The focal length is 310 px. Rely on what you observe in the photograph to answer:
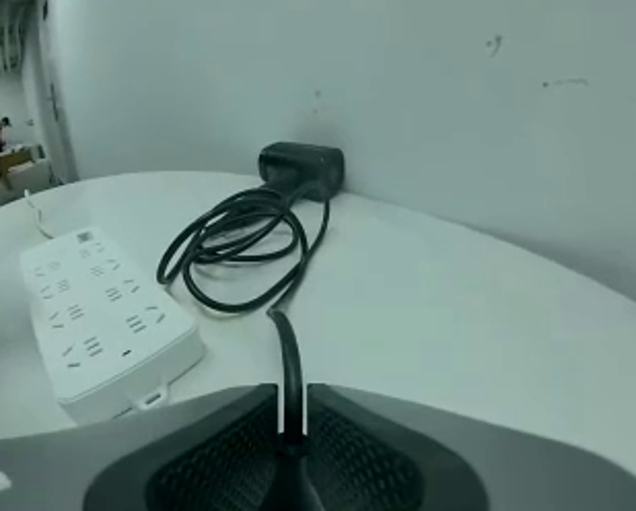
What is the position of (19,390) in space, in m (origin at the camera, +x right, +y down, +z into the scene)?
(-0.186, 0.090, 0.140)

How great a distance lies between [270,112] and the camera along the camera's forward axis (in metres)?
0.50

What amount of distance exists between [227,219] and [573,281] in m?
0.37

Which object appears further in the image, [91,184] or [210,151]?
[210,151]

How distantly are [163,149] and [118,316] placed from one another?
2.490 feet

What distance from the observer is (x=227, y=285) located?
0.853 ft

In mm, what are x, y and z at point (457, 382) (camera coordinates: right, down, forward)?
(86, 78, 179)

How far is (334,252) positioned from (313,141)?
236 millimetres

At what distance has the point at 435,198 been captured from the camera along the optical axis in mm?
381

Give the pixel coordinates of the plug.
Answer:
(285, 499)

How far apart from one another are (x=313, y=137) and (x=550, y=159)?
0.32 m

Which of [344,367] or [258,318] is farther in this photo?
[258,318]

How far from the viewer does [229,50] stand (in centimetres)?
49.9

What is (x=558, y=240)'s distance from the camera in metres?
0.30

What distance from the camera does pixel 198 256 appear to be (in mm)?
272

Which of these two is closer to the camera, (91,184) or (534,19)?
(534,19)

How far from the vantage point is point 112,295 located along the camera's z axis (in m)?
0.20

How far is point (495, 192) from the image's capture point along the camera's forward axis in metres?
0.33
